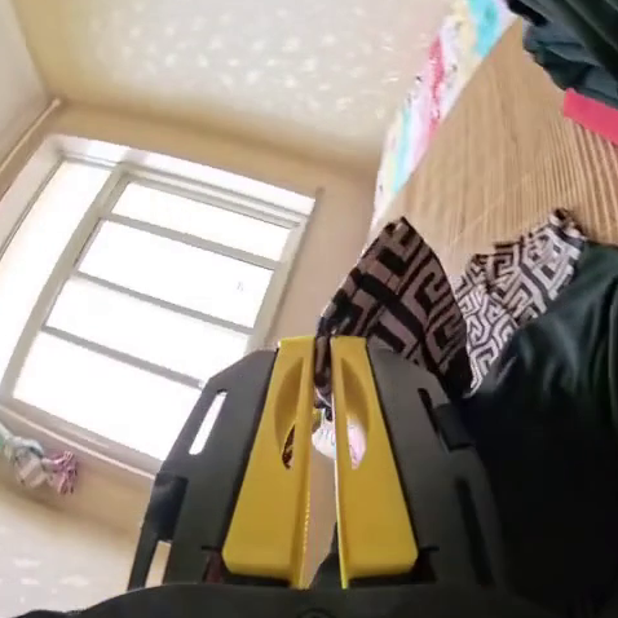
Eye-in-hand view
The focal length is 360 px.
Does the gap between the lens and the spot at <542, 564> exceed 0.4 m? Answer yes or no.
Answer:
no
Which is the more faraway one, the spot at <87, 234> or the spot at <563, 583>?
Answer:
the spot at <87, 234>
Please report the distance between the lens and the spot at <96, 129>.
Answer:
2.38 m
Estimate the camera's range to the spot at <70, 585>.
Answer:
0.85 m
Report the point-to-point distance between the spot at <70, 585> and the spot at <189, 290>.
Answer:
1.78 m
Can you measure the spot at <87, 234> to the spot at <96, 129>?
Answer:
0.87 m
how far the spot at <542, 564> from the spot at <142, 71>
Answer:
2.95 m
Estimate how far from the lens the spot at <142, 71> is.
Answer:
2.08 m
